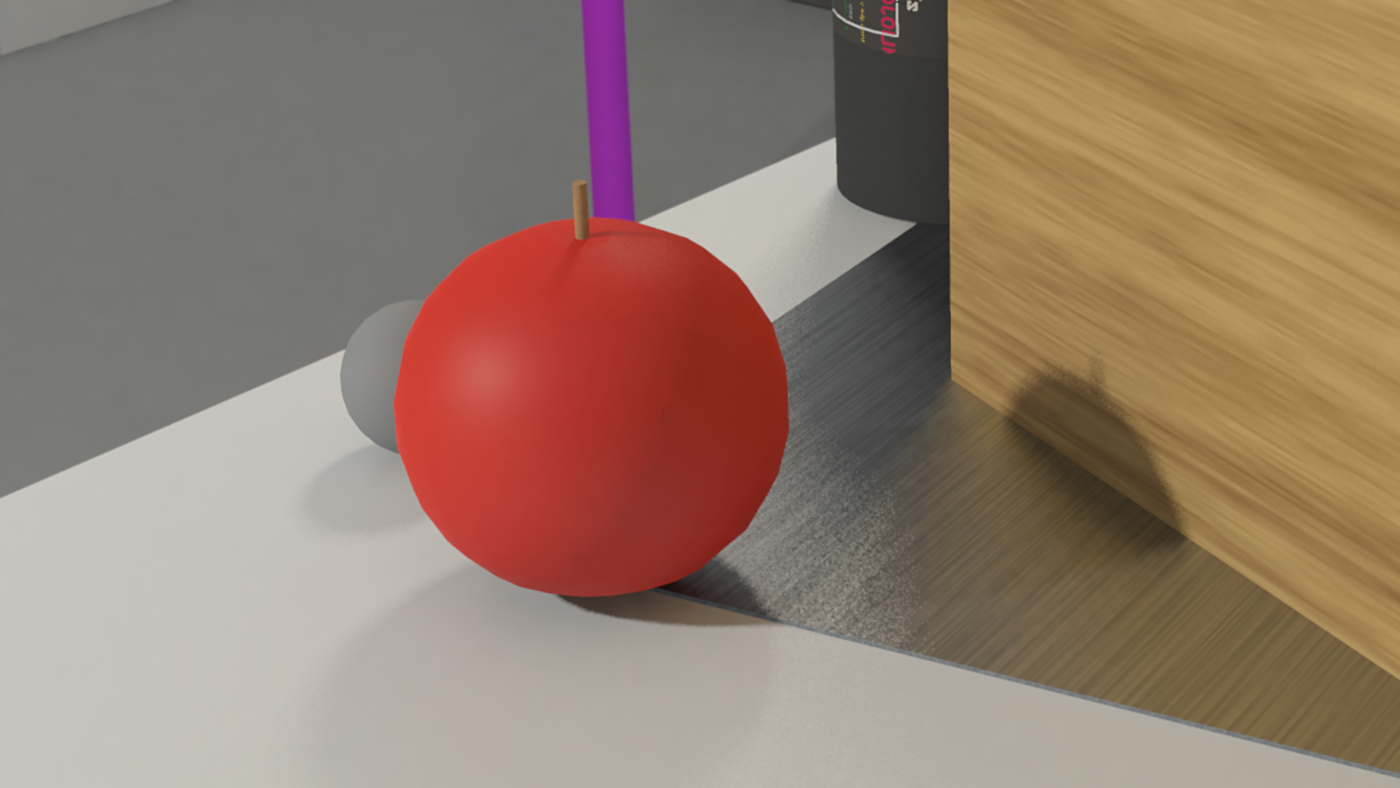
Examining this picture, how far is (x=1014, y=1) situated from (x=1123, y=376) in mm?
74

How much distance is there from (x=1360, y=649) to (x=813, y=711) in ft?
0.310

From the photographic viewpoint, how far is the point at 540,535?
1.835ft

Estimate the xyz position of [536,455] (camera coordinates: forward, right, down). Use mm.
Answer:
(552, -28, 10)

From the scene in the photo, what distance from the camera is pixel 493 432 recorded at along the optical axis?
21.83 inches

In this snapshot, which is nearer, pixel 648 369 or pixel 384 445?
pixel 648 369

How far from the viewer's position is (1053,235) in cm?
62.1

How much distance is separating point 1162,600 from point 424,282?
7.152ft

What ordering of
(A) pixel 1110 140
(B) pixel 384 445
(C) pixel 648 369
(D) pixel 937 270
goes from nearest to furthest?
(C) pixel 648 369, (A) pixel 1110 140, (B) pixel 384 445, (D) pixel 937 270

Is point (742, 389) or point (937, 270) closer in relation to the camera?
point (742, 389)

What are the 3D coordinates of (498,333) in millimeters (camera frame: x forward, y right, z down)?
(557, -34, -10)

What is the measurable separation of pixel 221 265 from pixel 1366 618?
2.297 m

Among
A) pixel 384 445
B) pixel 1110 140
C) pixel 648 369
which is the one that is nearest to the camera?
pixel 648 369

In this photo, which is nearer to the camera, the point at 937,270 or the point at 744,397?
the point at 744,397

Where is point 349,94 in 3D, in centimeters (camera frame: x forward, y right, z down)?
(319.5, -34.3, -29.3)

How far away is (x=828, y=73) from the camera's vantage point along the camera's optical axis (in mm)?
3197

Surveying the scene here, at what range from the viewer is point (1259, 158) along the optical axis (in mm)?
554

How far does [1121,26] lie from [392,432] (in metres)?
0.162

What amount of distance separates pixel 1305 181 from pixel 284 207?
7.933ft

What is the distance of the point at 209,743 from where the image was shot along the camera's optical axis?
54.7cm

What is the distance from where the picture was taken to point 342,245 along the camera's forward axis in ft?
9.248

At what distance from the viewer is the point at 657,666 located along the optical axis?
1.856 feet

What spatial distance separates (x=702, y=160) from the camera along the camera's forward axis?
9.780 feet
